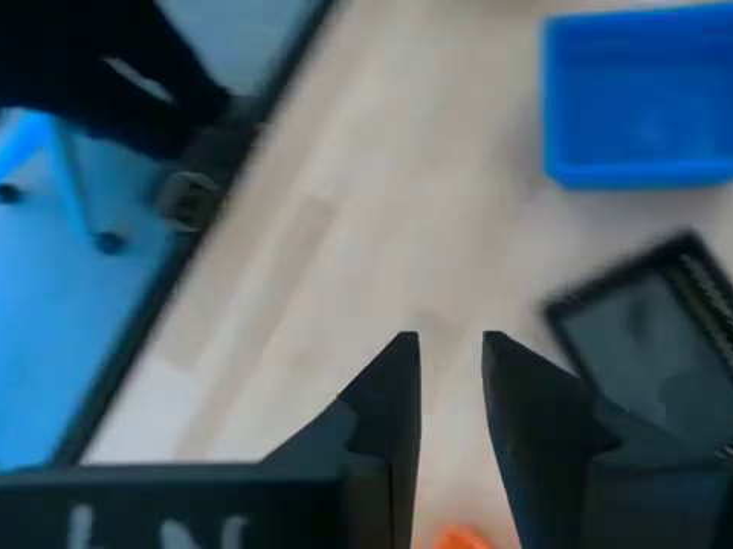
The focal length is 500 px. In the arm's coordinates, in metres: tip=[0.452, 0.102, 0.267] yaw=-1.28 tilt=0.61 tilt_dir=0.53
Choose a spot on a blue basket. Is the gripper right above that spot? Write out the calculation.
Blue basket: pixel (675, 101)
Spot straight below the gripper: (479, 382)
Gap right in the image: about 0.156 m
Gap up in the image: about 0.211 m
Image right, in the arm's axes = (cos(yaw), sin(yaw)) = (cos(-1.28), sin(-1.28)) = (0.287, -0.958)
Image up, in the arm's axes = (-sin(yaw), cos(yaw)) = (0.958, 0.287)
Move = gap right * image right + gap up * image up = 0.156 * (0.287, -0.958) + 0.211 * (0.958, 0.287) = (0.247, -0.089) m
New position = tip + move = (0.452, 0.102) + (0.247, -0.089) = (0.699, 0.013) m
Length of the move = sqrt(0.247^2 + (-0.089)^2) = 0.263 m
Lined up (within 0.02 m)? 0.263 >= 0.02, so no
